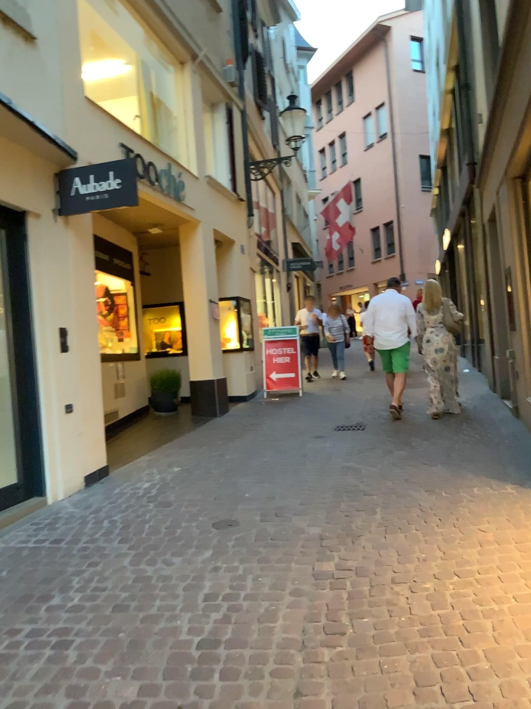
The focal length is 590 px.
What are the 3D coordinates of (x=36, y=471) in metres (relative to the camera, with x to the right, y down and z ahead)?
(-1.77, 0.96, 4.57)

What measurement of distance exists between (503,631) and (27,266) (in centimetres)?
405

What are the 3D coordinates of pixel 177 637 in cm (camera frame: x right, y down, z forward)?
(-38, 125, 255)

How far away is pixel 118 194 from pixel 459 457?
355cm

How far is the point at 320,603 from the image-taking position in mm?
2766

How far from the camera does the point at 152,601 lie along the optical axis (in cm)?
289

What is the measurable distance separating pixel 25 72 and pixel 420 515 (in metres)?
4.24

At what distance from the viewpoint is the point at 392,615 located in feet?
8.51

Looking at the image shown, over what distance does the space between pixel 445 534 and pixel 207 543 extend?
4.60 ft

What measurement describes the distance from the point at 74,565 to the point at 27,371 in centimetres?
180

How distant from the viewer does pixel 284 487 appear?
4.59 meters

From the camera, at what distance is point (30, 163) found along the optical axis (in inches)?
184

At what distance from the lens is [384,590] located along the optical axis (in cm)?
282

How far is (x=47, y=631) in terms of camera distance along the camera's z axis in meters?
2.64

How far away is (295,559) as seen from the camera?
3277 millimetres

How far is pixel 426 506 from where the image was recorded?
3869 mm

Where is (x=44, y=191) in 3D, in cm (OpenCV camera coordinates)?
(-183, -129, 491)

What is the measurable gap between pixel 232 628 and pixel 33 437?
2623mm
